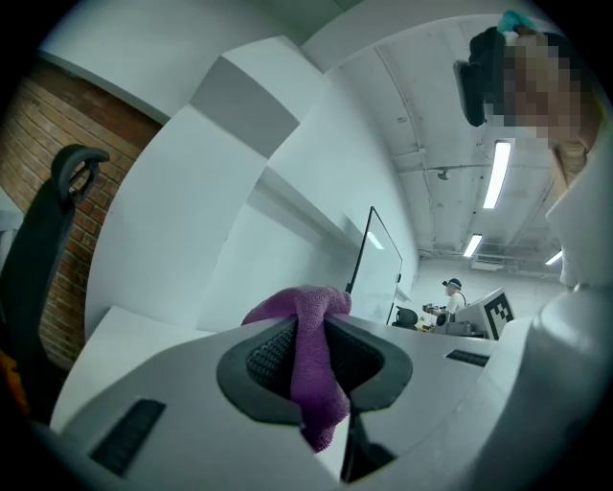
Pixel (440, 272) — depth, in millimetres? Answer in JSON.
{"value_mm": 3718}
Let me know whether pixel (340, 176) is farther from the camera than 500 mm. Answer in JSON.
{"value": true}
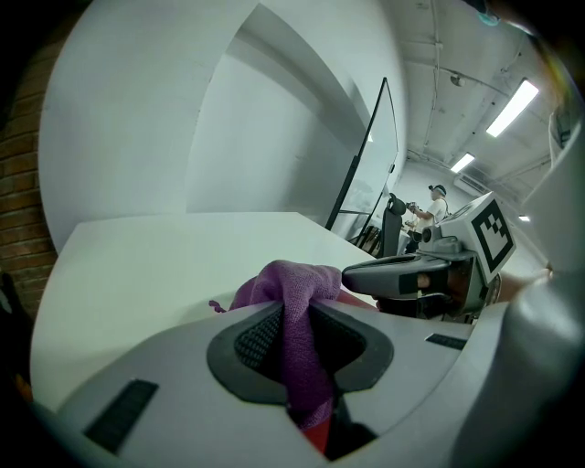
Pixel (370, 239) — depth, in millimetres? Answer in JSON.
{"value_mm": 2860}
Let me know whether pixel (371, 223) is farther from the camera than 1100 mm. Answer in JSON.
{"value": true}
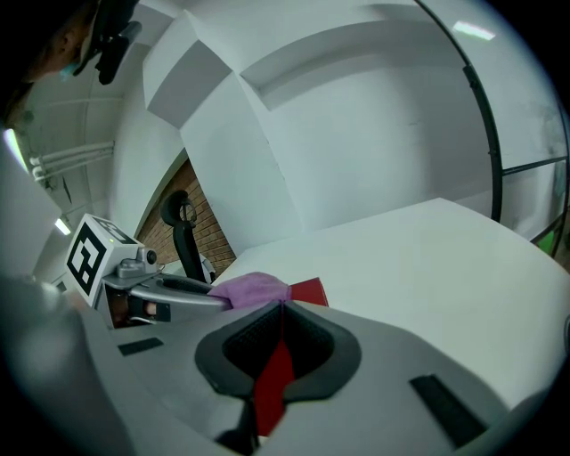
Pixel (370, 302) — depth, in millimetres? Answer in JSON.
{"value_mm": 162}
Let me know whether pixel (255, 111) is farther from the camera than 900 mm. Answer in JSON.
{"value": false}
